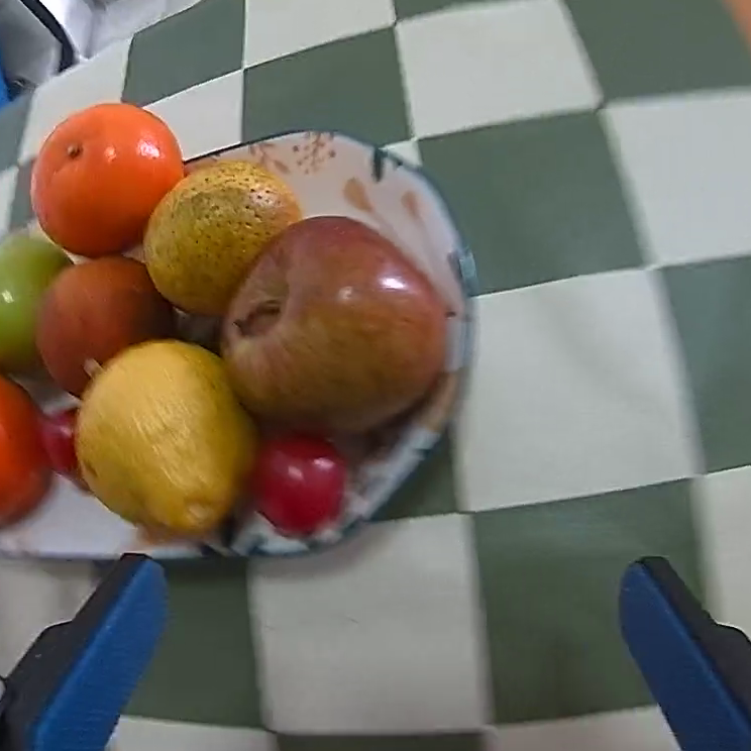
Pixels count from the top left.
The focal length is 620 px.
Q: Reading the photo row by row from the top, which of the big red apple at (x=335, y=321) or the yellow fruit at (x=165, y=434) would you reach first?
A) the big red apple
B) the yellow fruit
A: A
Q: Which of the big red apple at (x=335, y=321) or the yellow fruit at (x=165, y=434) would come nearer the other if slid leftward in the camera's view?
A) the big red apple
B) the yellow fruit
A: A
Q: If a robot told to pick up whichever of the big red apple at (x=335, y=321) or the yellow fruit at (x=165, y=434) is on the left grabbed the wrong one, which did it grab?
A) the big red apple
B) the yellow fruit
A: A
Q: Cropping away the lower part of the picture bit by bit, which of the yellow fruit at (x=165, y=434) or the big red apple at (x=335, y=321) is the last to remain?
A) the yellow fruit
B) the big red apple
A: B
